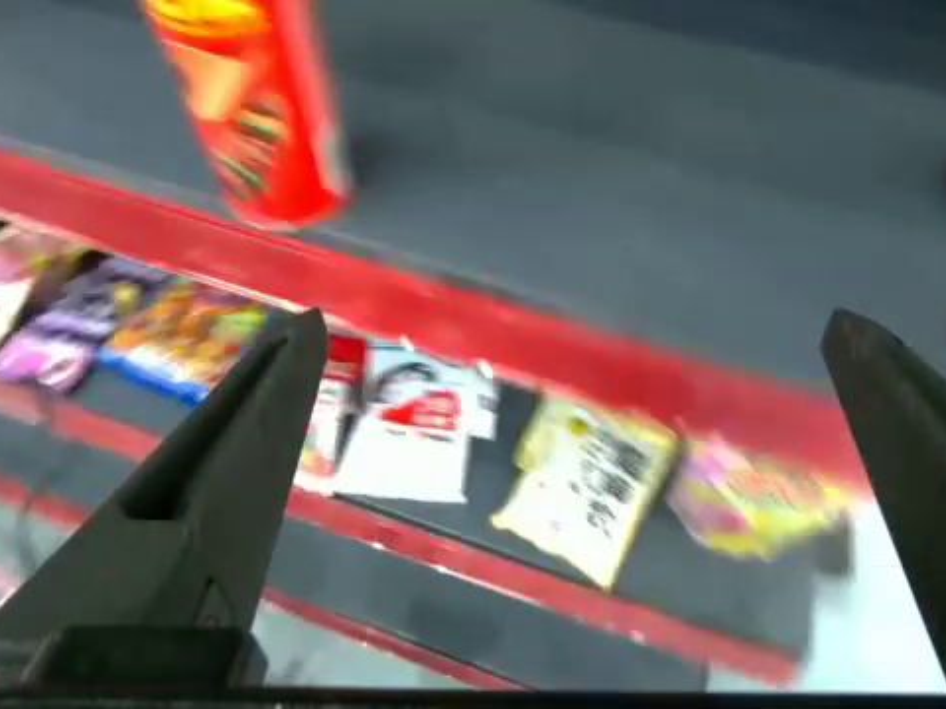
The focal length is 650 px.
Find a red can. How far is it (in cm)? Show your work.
Location: (249, 109)
Endpoints: (192, 121), (331, 85)
Size in pixels = √((331 − 192)² + (121 − 85)²) = 144 px
Actual size ≈ 6.1 cm
Depth = focal length × actual size / size in pixels = 650 × 6.1 / 144 = 27.5 cm
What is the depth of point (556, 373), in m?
0.321
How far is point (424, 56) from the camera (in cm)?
44.8
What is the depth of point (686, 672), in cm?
102.4
